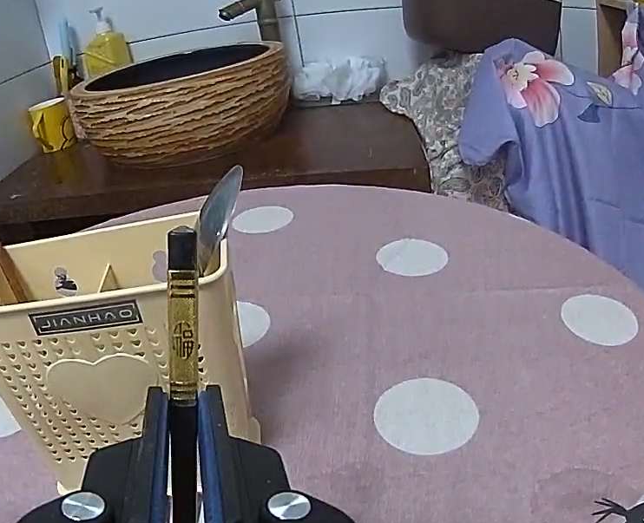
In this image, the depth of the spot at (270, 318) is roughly 45.3 cm.
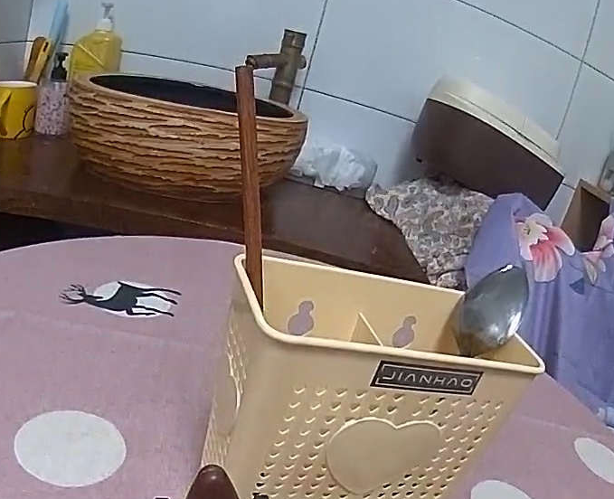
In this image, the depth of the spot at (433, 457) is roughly 25.1 cm.
